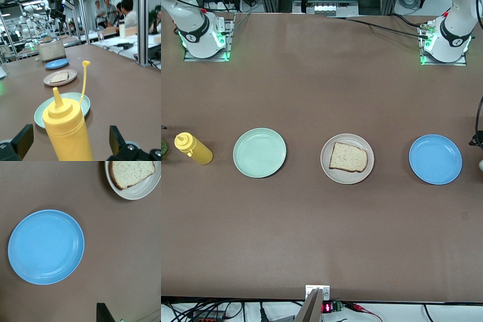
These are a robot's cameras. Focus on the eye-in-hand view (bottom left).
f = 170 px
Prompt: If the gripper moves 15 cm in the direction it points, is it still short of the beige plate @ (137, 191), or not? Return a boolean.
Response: true

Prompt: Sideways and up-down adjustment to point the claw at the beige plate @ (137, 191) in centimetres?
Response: 23.7 right, then 18.5 up

